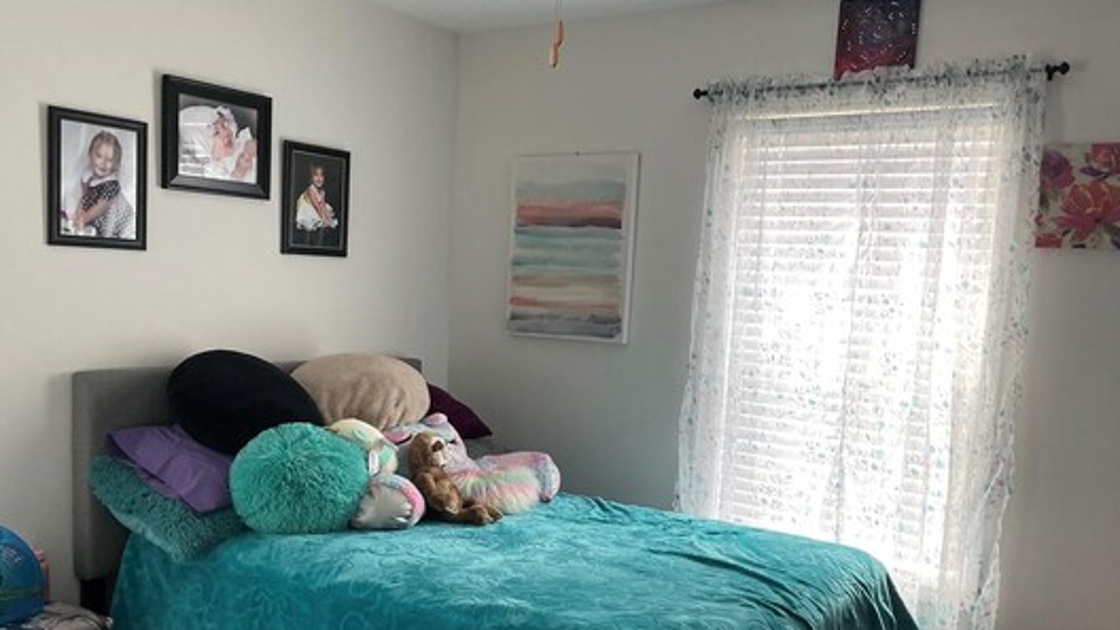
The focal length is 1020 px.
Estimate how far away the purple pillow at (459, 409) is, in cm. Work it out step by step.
Opposite edges: (427, 385), (491, 435)
Real span ≈ 31.5 cm
Span in the image = √((491 − 427)² + (435 − 385)²) = 81 px
Distance from the camera = focal length × real span ÷ span in the image = 1020 × 31.5 ÷ 81 = 396.7 cm
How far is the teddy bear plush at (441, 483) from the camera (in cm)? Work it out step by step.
Opposite edges: (413, 435), (484, 525)
Real span ≈ 36.8 cm
Span in the image = √((484 − 413)² + (525 − 435)²) = 115 px
Distance from the camera = focal length × real span ÷ span in the image = 1020 × 36.8 ÷ 115 = 326.4 cm
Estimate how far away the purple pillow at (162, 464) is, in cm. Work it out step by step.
Opposite edges: (110, 433), (230, 505)
Real span ≈ 41.5 cm
Span in the image = √((230 − 110)² + (505 − 433)²) = 140 px
Distance from the camera = focal length × real span ÷ span in the image = 1020 × 41.5 ÷ 140 = 302.4 cm
